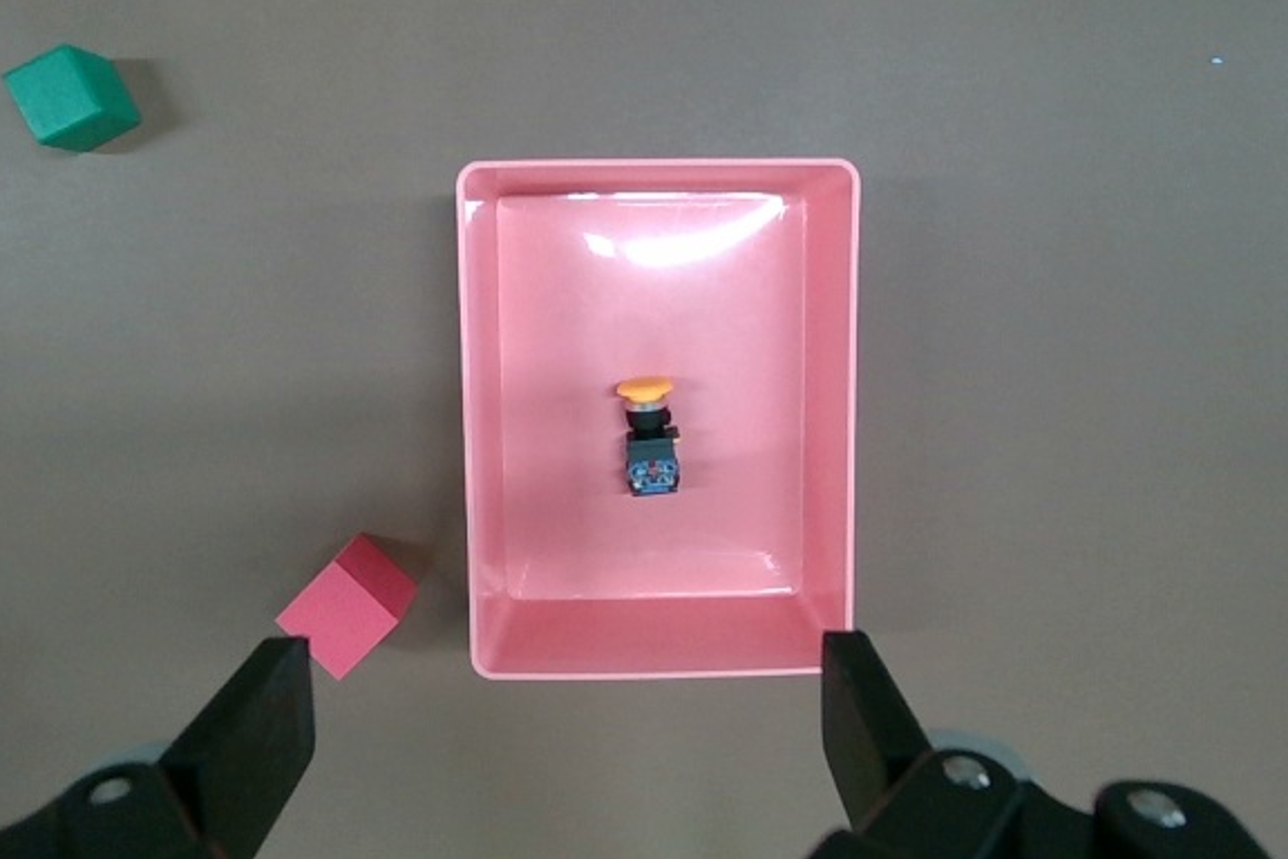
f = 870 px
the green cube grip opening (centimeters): 7
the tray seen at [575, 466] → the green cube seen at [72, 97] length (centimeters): 41
